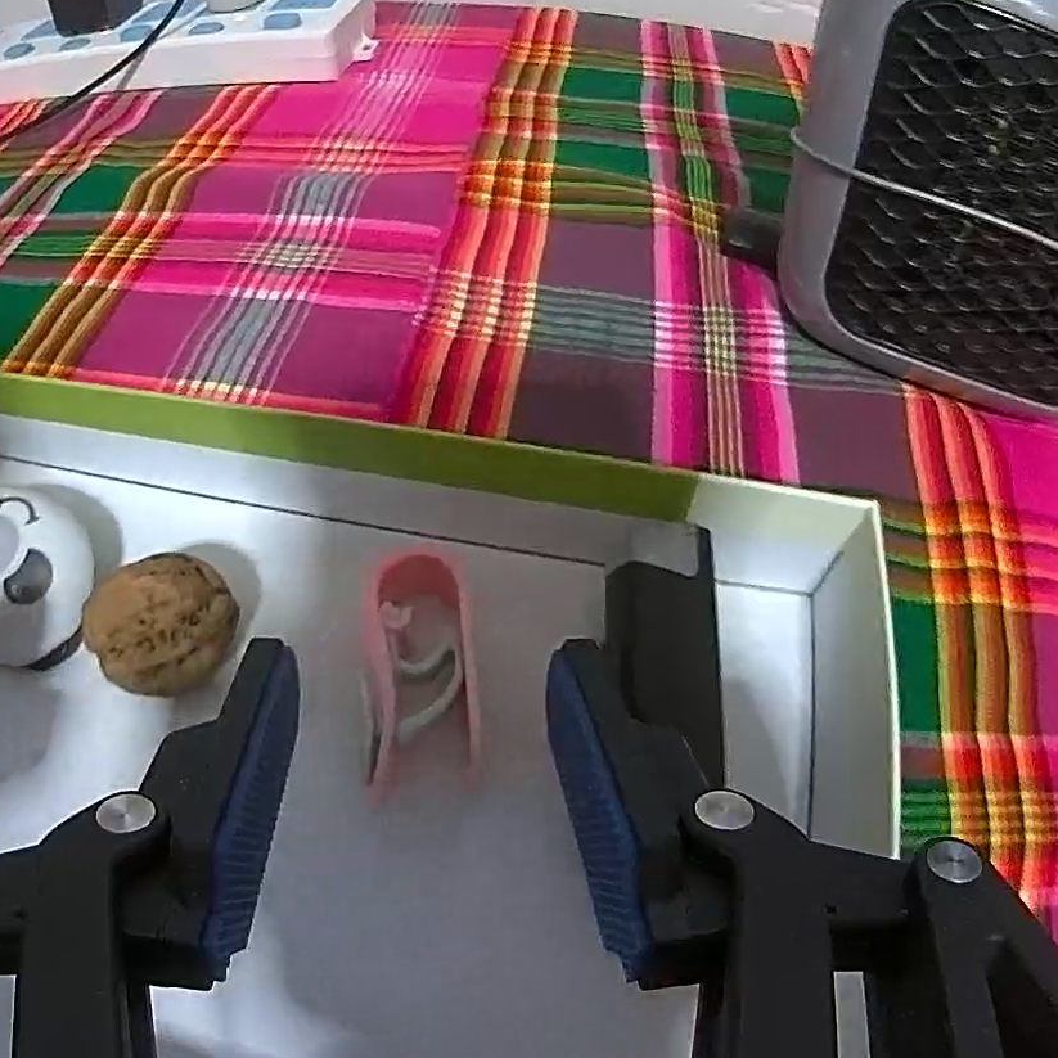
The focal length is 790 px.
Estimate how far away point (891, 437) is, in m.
0.188
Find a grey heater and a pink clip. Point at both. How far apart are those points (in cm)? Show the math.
Grey heater: pixel (1009, 148), depth ≈ 13.5 cm
Pink clip: pixel (417, 624), depth ≈ 14.8 cm
Gap across the image ≈ 17.3 cm
Depth gap = 14.8 − 13.5 = 1.3 cm
Total distance = √(gap across the image² + depth gap²) = √(17.3² + 1.3²) = 17.3 cm
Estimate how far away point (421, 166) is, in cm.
28.0
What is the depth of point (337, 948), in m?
0.124
